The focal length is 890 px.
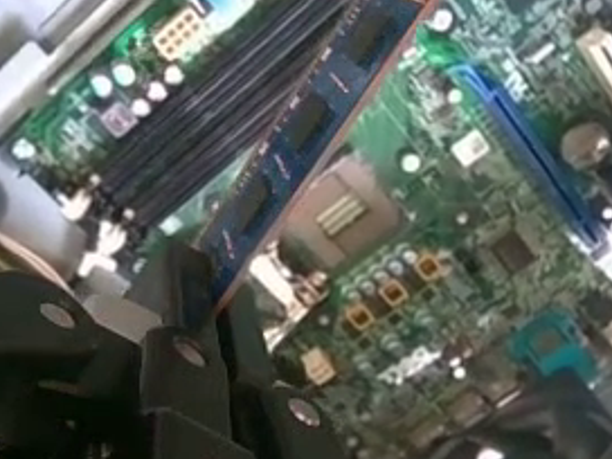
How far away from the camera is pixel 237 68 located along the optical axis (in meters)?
0.352

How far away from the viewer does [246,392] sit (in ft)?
0.398

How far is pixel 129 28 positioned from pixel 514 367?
23.2 centimetres

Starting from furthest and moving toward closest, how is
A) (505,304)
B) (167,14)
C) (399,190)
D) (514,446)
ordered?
(505,304), (399,190), (514,446), (167,14)

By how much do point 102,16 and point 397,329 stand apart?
7.50 inches

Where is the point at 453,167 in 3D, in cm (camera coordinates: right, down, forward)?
(6.0, -2.5, 39.3)

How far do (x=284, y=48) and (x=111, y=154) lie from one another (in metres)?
0.080

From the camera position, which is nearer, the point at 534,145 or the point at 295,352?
the point at 534,145

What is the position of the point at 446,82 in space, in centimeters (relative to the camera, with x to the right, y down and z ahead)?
(5.5, -5.8, 37.7)

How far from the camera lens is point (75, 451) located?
105 millimetres

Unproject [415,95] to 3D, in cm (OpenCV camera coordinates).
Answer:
(4.2, -5.3, 37.7)

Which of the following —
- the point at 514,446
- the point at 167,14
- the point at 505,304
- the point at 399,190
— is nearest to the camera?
the point at 167,14

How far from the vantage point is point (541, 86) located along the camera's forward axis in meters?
0.385

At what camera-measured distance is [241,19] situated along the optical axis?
13.73 inches

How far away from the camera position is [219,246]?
0.503 ft

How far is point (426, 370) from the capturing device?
0.431 m

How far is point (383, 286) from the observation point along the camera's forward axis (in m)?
0.402

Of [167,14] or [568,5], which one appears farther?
[568,5]

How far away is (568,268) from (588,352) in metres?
0.038

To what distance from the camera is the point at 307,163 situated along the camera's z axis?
0.473ft

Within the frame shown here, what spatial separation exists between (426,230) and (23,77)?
0.182 metres

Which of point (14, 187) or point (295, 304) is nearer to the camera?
point (14, 187)

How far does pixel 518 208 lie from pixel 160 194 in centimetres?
15.5
